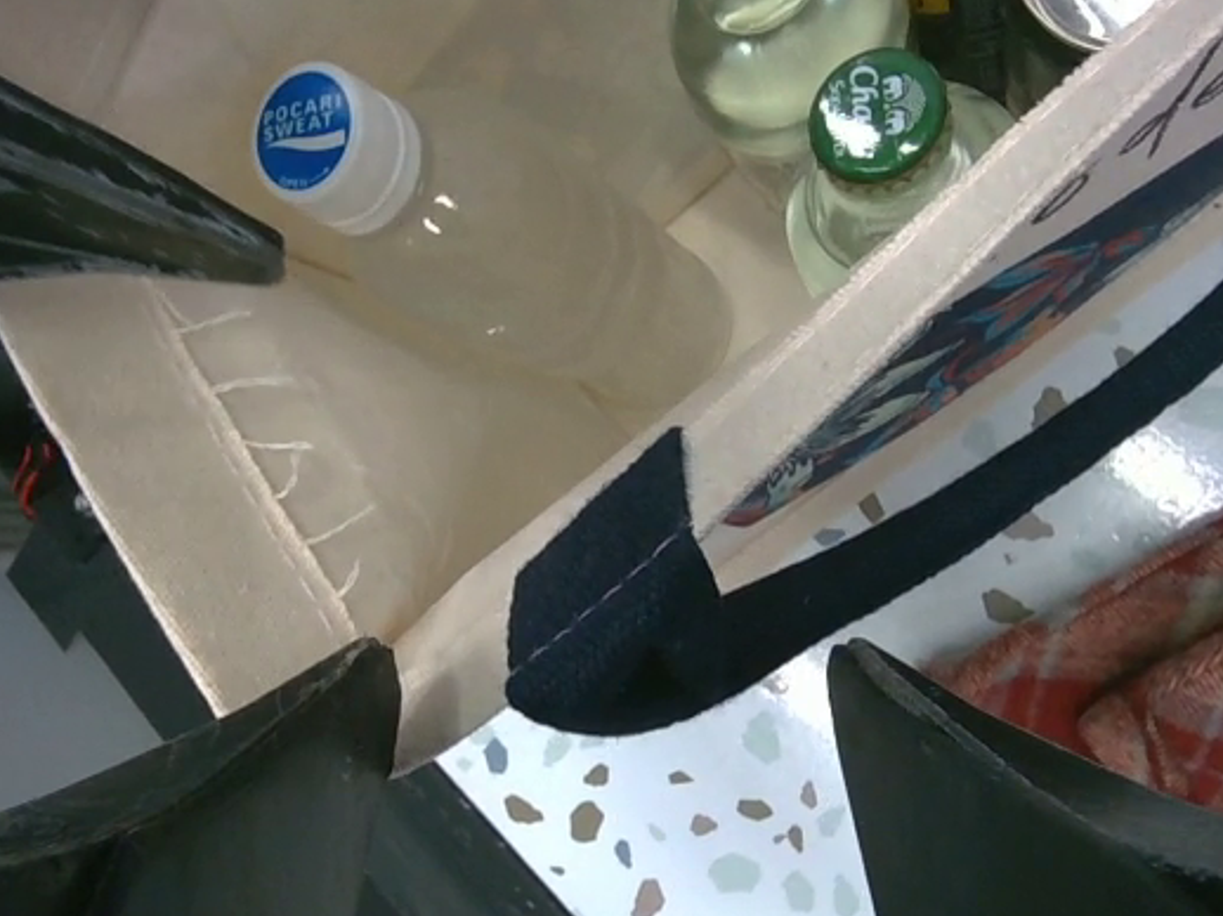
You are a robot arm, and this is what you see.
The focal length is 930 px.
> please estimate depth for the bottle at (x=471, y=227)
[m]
about 0.224 m
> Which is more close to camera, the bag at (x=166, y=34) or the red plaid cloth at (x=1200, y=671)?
the bag
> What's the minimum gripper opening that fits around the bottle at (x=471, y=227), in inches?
about 2.2 in
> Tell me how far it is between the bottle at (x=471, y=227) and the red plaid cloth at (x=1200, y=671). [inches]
about 9.4 in
